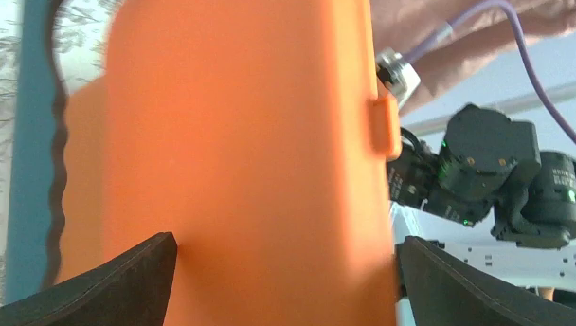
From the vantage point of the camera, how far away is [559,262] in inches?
19.98

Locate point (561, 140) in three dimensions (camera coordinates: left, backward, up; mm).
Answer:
(-501, -734, 41)

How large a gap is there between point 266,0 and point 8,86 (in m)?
0.274

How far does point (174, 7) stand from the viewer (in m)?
0.164

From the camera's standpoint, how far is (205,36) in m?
0.150

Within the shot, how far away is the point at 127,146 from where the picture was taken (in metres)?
0.174

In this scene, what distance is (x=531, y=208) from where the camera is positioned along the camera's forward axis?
34.2cm

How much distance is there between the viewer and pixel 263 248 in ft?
0.399

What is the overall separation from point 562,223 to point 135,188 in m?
0.341

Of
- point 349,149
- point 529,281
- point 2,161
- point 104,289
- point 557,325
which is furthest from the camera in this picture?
point 529,281

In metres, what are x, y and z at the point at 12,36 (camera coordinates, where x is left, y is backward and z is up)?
(0.215, -0.326, 0.098)

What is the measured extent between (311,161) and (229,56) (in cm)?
5.0

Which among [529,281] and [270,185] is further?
[529,281]

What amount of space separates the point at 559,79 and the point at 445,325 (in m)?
0.741

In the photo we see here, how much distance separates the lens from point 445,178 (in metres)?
0.334

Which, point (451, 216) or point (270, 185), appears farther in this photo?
point (451, 216)

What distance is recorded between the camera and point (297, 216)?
0.384 ft

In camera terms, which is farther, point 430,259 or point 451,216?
point 451,216

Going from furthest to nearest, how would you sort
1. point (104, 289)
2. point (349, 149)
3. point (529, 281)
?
point (529, 281), point (349, 149), point (104, 289)

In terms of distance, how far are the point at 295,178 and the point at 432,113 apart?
0.750m

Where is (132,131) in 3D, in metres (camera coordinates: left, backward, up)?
(0.065, -0.173, 0.013)

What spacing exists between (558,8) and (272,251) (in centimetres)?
44.8

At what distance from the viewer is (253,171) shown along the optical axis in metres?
0.129
